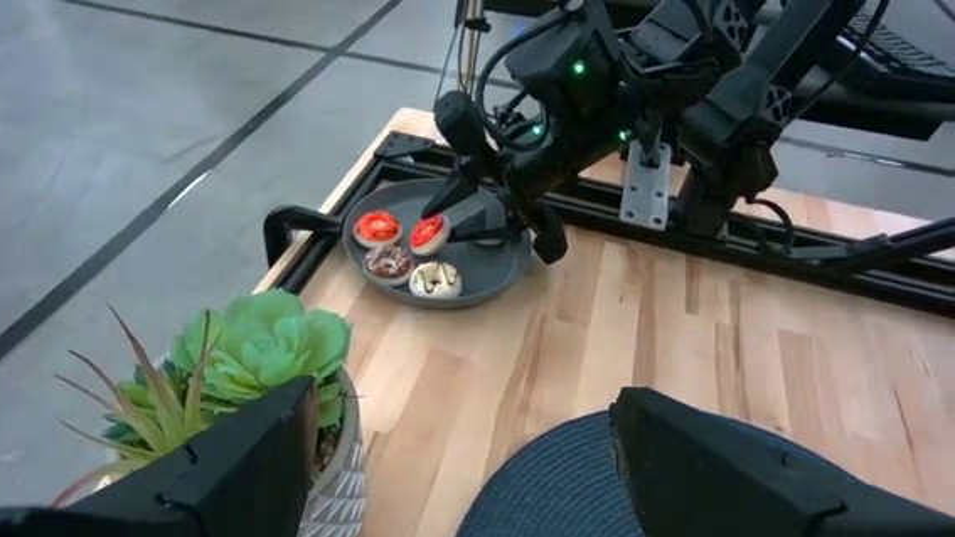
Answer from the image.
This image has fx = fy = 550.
Q1. How far is the plant at [283, 342] from where the fingertips are? No need to be exact.
A1. Around 205 mm

